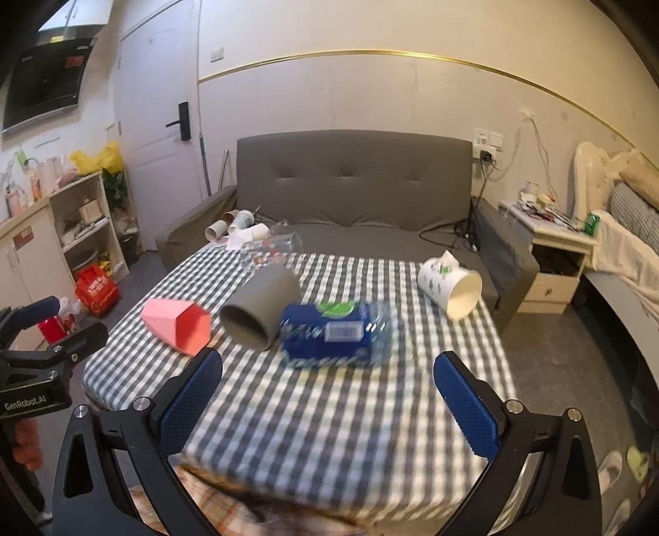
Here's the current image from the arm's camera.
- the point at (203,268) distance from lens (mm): 455
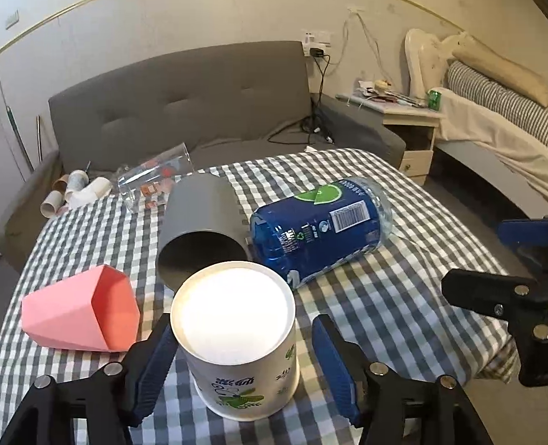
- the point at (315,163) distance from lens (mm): 388
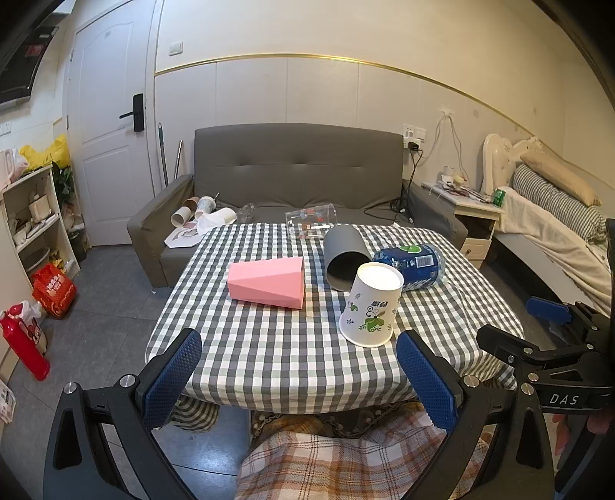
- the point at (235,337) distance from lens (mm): 268
